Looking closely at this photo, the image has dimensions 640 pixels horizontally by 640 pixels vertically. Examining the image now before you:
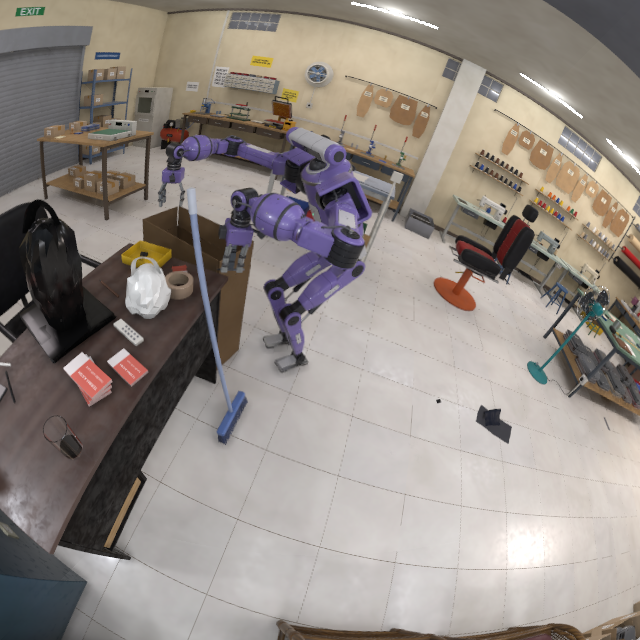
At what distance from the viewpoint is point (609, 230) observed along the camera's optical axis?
379.2cm

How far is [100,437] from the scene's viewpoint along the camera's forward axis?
0.572 metres

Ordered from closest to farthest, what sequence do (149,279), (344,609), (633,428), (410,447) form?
(149,279), (344,609), (410,447), (633,428)

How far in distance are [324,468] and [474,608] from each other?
48.43 inches

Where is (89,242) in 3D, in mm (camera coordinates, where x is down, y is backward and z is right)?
(-733, -2187, -2180)

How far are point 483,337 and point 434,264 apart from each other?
135.1 centimetres

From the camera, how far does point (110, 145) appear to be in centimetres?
206.2

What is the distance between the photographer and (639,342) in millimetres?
2599

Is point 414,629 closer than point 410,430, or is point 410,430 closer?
point 414,629

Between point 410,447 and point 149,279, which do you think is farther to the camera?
point 410,447

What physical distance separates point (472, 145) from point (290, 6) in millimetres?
3799

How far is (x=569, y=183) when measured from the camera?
11.948 feet

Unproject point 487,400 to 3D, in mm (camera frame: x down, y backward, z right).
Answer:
(660, -2138, 1374)

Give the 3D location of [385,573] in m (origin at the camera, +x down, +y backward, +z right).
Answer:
(1.221, -1.058, 0.315)

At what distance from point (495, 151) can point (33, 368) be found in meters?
5.840

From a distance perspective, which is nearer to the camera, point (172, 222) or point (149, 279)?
point (149, 279)

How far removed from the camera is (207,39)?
3.595 meters

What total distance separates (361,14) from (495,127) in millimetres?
2769

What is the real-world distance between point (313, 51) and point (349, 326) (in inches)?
185.07

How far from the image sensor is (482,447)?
1.772 metres

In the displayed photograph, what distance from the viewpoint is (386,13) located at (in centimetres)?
239.2

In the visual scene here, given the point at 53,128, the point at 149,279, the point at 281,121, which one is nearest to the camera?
the point at 149,279

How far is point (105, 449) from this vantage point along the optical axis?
563 mm
